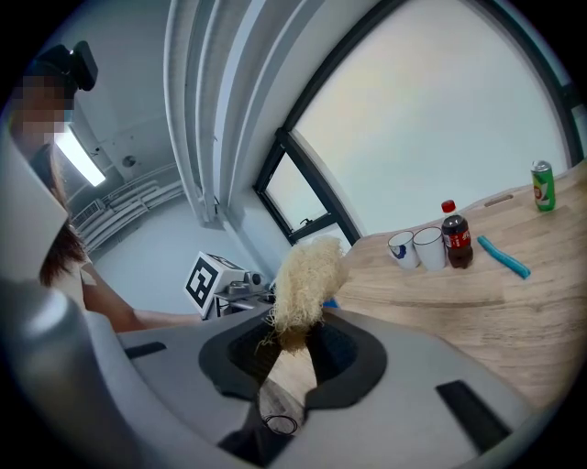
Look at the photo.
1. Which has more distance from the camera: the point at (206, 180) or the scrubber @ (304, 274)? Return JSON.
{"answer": "point at (206, 180)"}
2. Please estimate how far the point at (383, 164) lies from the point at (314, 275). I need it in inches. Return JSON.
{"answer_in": 37}
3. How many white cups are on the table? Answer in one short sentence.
There are two white cups on the table.
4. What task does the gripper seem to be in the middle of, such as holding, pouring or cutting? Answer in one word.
Holding
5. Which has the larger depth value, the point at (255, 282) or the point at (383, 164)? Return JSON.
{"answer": "point at (383, 164)"}
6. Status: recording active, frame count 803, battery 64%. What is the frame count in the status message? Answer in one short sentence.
The frame count is 803.
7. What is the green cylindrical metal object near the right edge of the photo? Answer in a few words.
A drink can
